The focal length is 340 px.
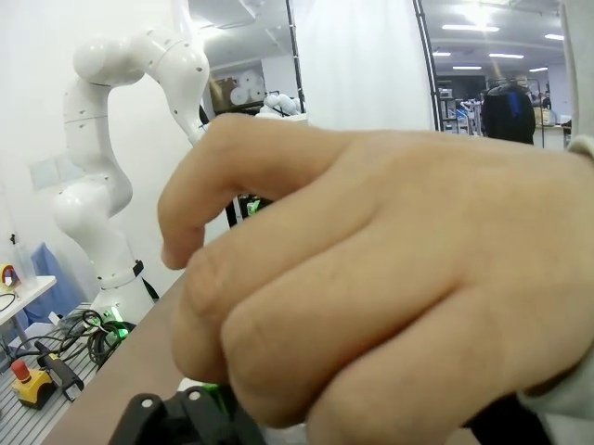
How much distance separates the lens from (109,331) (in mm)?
657

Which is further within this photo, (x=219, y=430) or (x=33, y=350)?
(x=33, y=350)

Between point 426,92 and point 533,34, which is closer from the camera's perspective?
point 426,92

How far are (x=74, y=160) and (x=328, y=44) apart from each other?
1949 millimetres

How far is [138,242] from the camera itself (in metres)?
1.771

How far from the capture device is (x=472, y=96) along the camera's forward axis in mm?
4669

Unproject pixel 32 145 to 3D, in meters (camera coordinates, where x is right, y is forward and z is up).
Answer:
(-1.744, 1.635, 0.574)

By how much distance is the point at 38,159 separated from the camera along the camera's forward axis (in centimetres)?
167.8

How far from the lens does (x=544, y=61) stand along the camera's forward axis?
13.515 feet

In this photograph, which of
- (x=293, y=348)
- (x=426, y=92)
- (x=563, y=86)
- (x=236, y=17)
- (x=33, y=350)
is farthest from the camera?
(x=563, y=86)

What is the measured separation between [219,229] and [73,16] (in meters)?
1.636

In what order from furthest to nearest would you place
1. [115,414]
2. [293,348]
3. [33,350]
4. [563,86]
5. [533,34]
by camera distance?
1. [563,86]
2. [533,34]
3. [33,350]
4. [115,414]
5. [293,348]

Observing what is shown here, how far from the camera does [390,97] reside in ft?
6.661

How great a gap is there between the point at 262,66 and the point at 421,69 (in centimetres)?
382.8

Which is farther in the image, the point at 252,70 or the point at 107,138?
the point at 252,70

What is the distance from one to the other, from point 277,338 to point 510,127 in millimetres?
4462

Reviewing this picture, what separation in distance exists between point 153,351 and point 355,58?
2148mm

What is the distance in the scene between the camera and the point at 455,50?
14.558 ft

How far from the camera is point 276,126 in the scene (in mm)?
90

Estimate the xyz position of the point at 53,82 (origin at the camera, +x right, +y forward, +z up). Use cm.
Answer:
(-150.2, 150.0, 92.6)

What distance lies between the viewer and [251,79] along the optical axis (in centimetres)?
527.6

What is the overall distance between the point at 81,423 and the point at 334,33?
2400 millimetres

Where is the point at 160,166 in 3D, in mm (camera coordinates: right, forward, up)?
(-722, 1625, 347)
